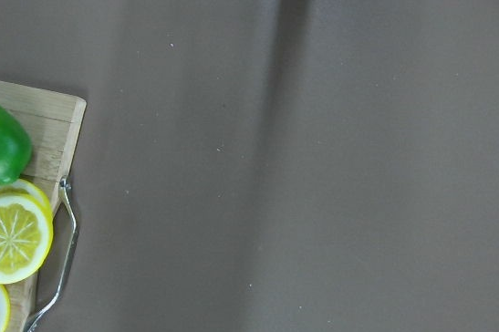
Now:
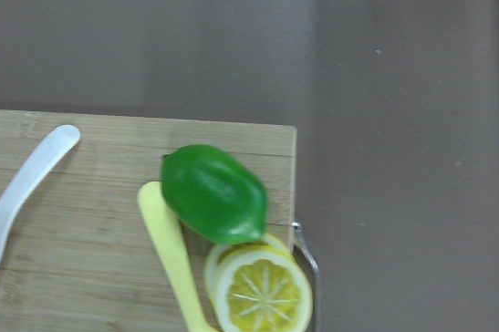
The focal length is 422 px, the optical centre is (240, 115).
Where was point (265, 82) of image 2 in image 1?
[71, 57]
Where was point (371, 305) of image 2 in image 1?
[121, 263]
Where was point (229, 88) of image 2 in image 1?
[39, 58]
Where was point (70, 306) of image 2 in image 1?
out of view
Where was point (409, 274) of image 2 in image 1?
[158, 241]
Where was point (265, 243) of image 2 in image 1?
[26, 192]
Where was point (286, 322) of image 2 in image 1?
[24, 260]
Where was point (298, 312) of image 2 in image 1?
[35, 252]
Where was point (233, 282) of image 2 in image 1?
out of view
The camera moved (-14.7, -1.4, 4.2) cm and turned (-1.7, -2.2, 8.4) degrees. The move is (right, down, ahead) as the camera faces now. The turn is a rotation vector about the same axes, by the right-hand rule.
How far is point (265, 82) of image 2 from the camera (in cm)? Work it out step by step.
In image 1: (71, 57)
Lens distortion: small
With the camera's turn undone = (71, 57) rotated by (1.7, 2.2, -8.4) degrees = (81, 69)
Disparity in x = 81 − 265 = -184 px
Pixels from centre = 81 − 240 = -159 px
Depth = (focal length × move right − pixels from centre × move ahead) / disparity = (422 × (-14.7) − (-159) × 4.2) / (-184) = (-6203.4 − (-667.8)) / (-184) = -5535.6 / (-184) = 30.1 cm
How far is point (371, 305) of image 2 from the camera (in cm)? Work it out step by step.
In image 1: (121, 263)
Lens distortion: small
With the camera's turn undone = (121, 263) rotated by (1.7, 2.2, -8.4) degrees = (161, 262)
Disparity in x = 161 − 371 = -210 px
Pixels from centre = 161 − 240 = -79 px
Depth = (focal length × move right − pixels from centre × move ahead) / disparity = (422 × (-14.7) − (-79) × 4.2) / (-210) = (-6203.4 − (-331.8)) / (-210) = -5871.6 / (-210) = 28.0 cm
